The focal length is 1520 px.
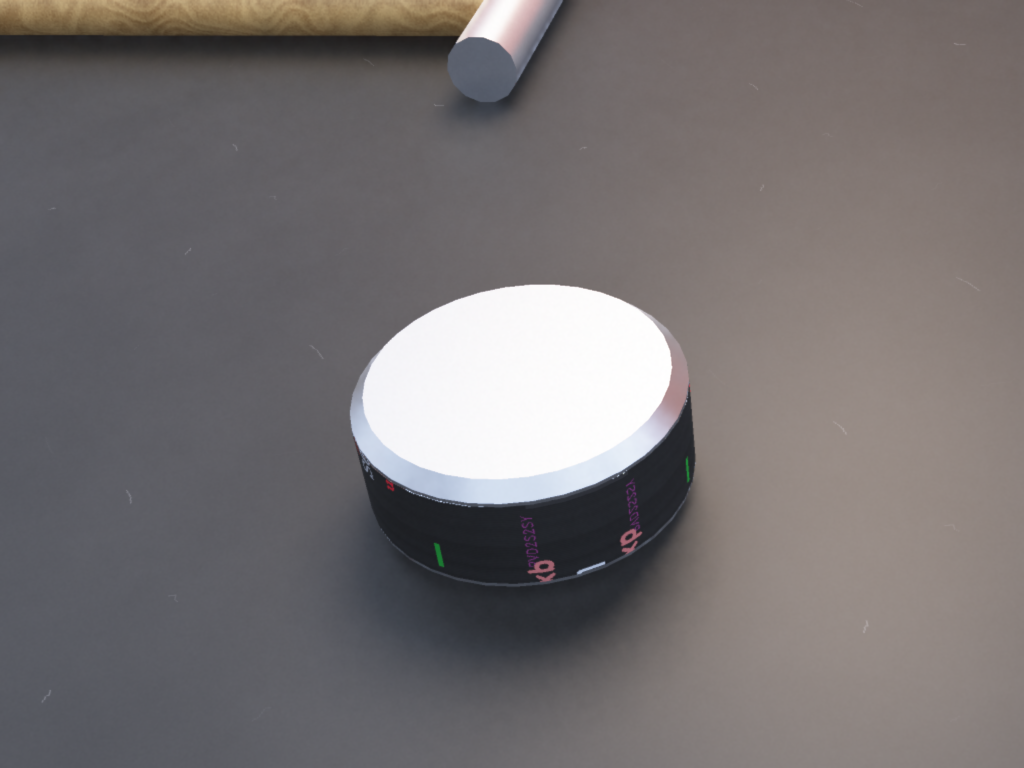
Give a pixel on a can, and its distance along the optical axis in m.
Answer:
(525,435), 0.358 m

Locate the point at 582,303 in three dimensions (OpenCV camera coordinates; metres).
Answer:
(0.018, -0.021, 0.396)

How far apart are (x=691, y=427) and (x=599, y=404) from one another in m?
0.03

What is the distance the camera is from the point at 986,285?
0.44 metres

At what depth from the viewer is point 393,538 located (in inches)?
14.82

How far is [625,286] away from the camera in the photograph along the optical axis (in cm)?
46.1

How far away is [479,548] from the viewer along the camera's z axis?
356 millimetres

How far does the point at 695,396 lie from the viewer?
1.364 ft

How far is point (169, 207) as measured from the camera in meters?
0.54

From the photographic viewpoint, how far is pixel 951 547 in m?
0.36

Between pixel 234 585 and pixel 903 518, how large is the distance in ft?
0.55

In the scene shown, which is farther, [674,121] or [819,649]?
[674,121]

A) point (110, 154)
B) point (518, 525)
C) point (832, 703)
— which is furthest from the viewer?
point (110, 154)

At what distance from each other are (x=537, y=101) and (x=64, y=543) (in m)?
0.25

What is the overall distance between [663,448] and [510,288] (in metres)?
0.07

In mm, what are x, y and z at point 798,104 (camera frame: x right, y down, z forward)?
(101, -98, 534)

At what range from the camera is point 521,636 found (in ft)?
1.17

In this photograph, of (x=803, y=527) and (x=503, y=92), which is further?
(x=503, y=92)
